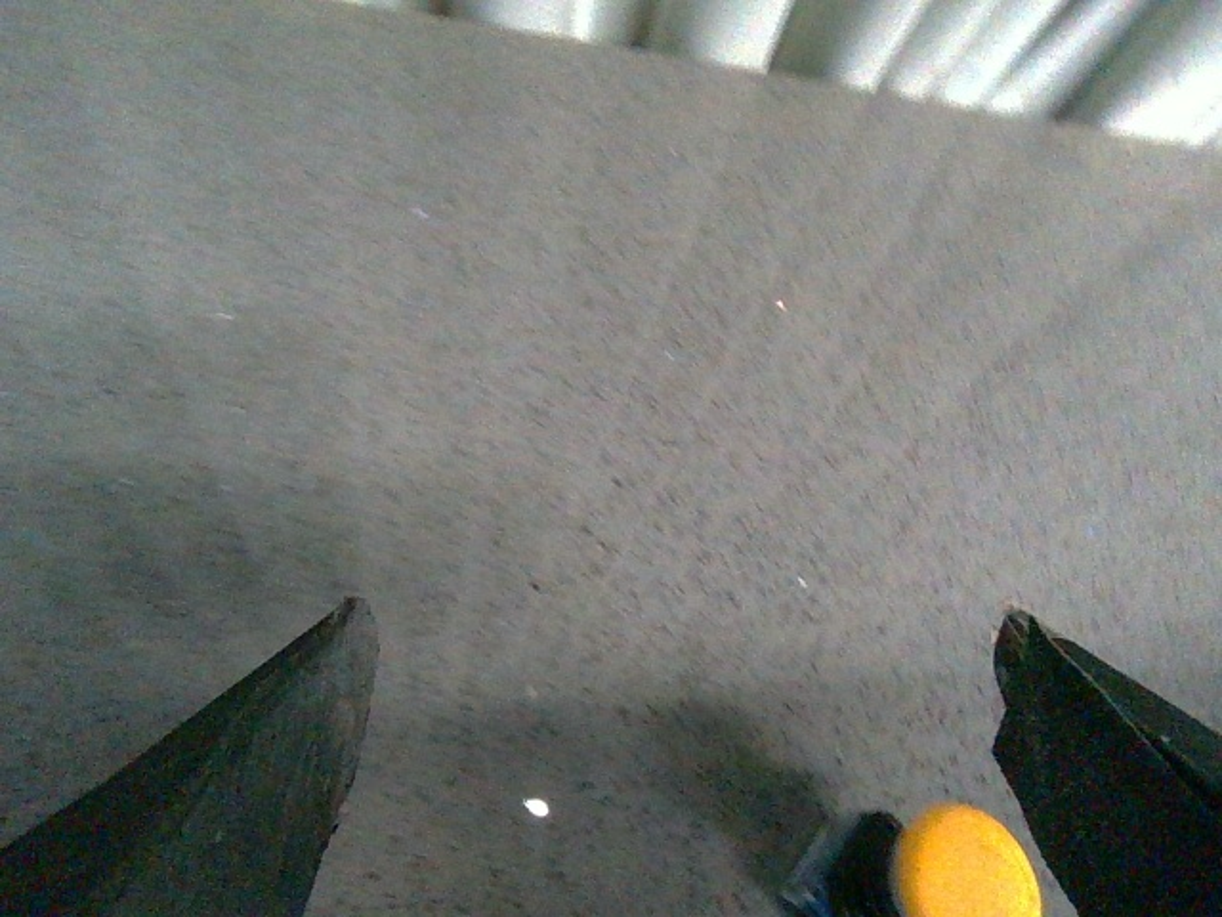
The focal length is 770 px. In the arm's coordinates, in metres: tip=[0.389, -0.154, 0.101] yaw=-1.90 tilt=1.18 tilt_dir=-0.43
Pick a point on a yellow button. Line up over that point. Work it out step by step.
Yellow button: at (957, 864)
Where the gripper would land: (499, 857)
Gap right in the picture ≈ 0.103 m
Gap up in the picture ≈ -0.009 m
Picture right, in the arm's axes = (cos(yaw), sin(yaw)) = (cos(-1.90), sin(-1.90)) = (-0.323, -0.946)
Picture up, in the arm's axes = (-sin(yaw), cos(yaw)) = (0.946, -0.323)
Move = gap right × picture right + gap up × picture up = 0.103 × (-0.323, -0.946) + (-0.009) × (0.946, -0.323) = (-0.042, -0.095) m
Goal = tip + move = (0.389, -0.154) + (-0.042, -0.095) = (0.347, -0.249) m
Length of the move = √((-0.042)² + (-0.095)²) = 0.104 m
Lined up before the move (within 0.02 m)? 0.104 ≥ 0.02, so no
